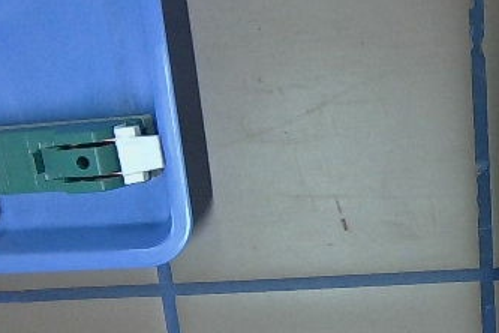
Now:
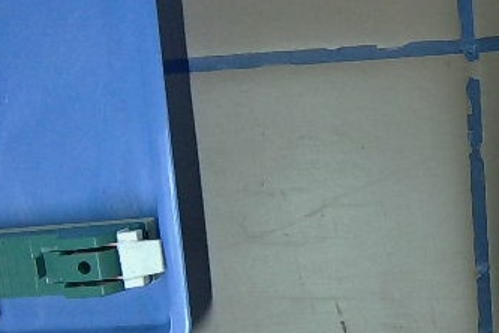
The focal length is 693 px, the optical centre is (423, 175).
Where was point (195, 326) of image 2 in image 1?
[196, 223]
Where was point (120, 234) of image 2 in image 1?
[118, 130]
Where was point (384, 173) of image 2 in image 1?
[384, 69]
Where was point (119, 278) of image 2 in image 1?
[118, 173]
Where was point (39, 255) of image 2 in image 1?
[37, 151]
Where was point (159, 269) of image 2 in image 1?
[158, 165]
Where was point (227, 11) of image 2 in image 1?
out of view
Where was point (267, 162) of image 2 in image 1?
[264, 58]
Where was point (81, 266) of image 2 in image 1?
[80, 161]
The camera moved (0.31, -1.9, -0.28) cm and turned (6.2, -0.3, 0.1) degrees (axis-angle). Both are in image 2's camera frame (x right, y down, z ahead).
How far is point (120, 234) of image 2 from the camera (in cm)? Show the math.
Match in image 1: (118, 130)
Lens distortion: small
Corrected for the turn = (118, 130) rotated by (-6.2, 0.3, -0.1) degrees = (123, 206)
Shift in y = 206 - 234 = -28 px
Pixels from centre = 206 - 175 = 31 px
Depth = (focal length * move down - pixels from centre * move ahead) / shift = (693 * (-1.9) - 31 * (-0.28)) / (-28) = (-1316.7 - (-8.68)) / (-28) = -1308.02 / (-28) = 46.7 cm
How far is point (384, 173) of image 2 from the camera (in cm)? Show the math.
Match in image 1: (384, 69)
Lens distortion: small
Corrected for the turn = (384, 69) rotated by (-6.2, 0.3, -0.1) degrees = (388, 145)
Shift in y = 145 - 173 = -28 px
Pixels from centre = 145 - 175 = -30 px
Depth = (focal length * move down - pixels from centre * move ahead) / shift = (693 * (-1.9) - (-30) * (-0.28)) / (-28) = (-1316.7 - 8.4) / (-28) = -1325.1 / (-28) = 47.3 cm
